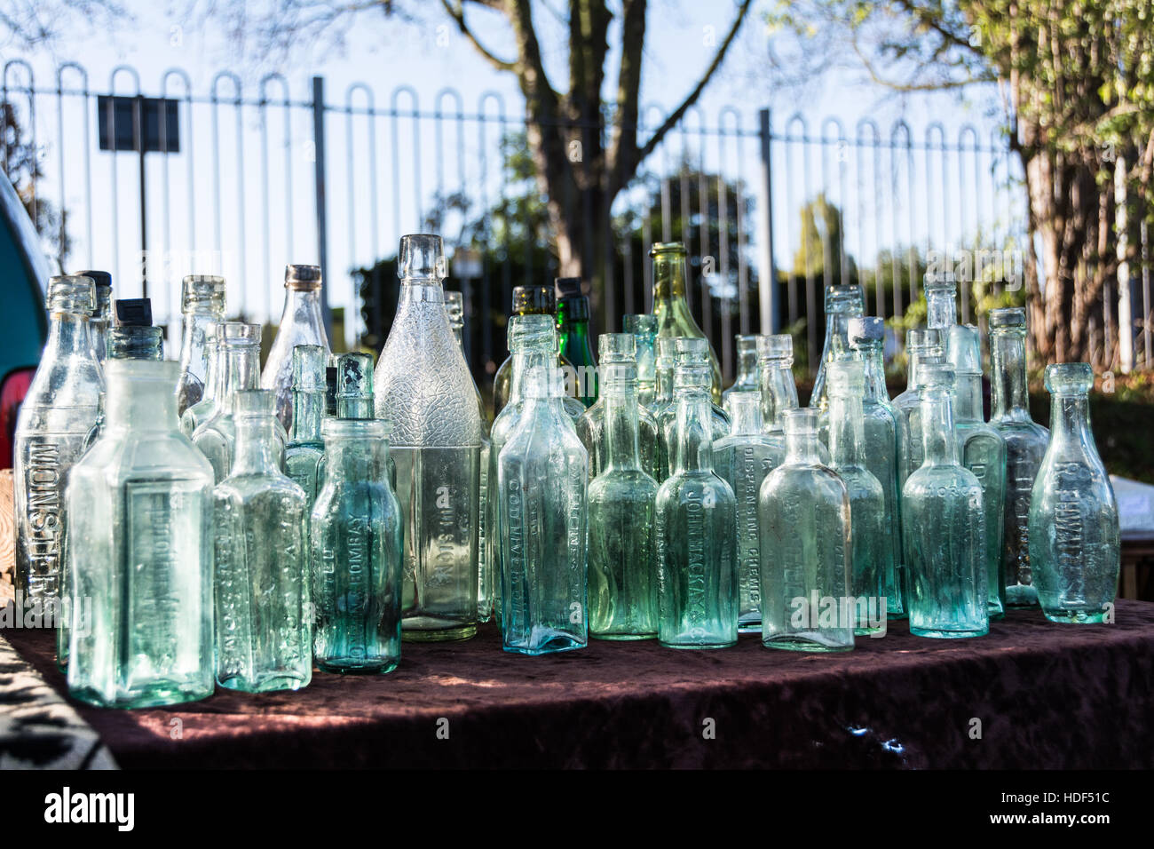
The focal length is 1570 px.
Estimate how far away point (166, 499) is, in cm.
85.7
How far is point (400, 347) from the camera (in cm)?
105.6
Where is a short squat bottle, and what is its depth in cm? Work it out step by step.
Position in the image: (141, 550)
Edge pixels: (138, 706), (141, 360)
Span in the image = sqrt((141 - 138)^2 + (706 - 360)^2) = 346 px
Actual span: about 18.9 cm
Depth = focal length * actual span / span in the image = 1570 * 18.9 / 346 = 85.8 cm
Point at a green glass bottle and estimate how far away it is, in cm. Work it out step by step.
Position in the image: (261, 560)
Edge pixels: (254, 389), (265, 690)
Span in the image = sqrt((265 - 254)^2 + (690 - 389)^2) = 301 px
Actual span: about 17.2 cm
Depth = focal length * actual span / span in the image = 1570 * 17.2 / 301 = 89.7 cm
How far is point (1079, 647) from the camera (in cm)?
97.7
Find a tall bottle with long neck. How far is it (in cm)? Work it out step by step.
Position in the image: (433, 449)
Edge pixels: (419, 234), (446, 637)
Span in the image = sqrt((446 - 419)^2 + (637 - 234)^2) = 404 px
Actual span: about 26.4 cm
Depth = focal length * actual span / span in the image = 1570 * 26.4 / 404 = 102.6 cm
